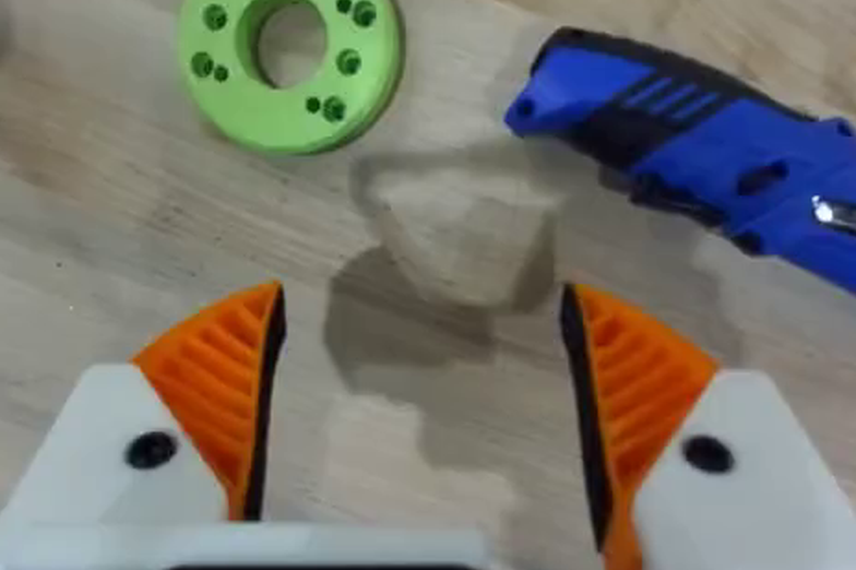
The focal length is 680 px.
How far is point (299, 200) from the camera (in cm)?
29.4
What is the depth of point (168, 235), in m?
0.304
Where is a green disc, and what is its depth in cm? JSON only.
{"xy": [301, 118], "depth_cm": 26.9}
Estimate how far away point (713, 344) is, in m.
0.278
